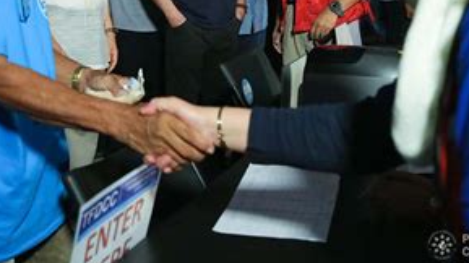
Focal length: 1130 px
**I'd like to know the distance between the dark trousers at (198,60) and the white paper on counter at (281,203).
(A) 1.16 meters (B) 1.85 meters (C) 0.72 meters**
(B) 1.85 meters

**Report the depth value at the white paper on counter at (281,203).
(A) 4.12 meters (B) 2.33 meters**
(B) 2.33 meters

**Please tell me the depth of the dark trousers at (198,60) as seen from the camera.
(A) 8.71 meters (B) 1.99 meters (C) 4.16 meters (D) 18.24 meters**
(C) 4.16 meters

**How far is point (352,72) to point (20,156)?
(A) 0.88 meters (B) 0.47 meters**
(A) 0.88 meters

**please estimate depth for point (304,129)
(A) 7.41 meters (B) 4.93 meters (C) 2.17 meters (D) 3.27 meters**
(C) 2.17 meters

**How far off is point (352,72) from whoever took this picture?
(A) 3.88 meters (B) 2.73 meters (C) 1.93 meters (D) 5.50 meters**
(B) 2.73 meters

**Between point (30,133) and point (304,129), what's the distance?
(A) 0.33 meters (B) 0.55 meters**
(B) 0.55 meters

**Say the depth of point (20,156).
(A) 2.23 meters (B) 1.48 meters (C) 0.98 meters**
(A) 2.23 meters

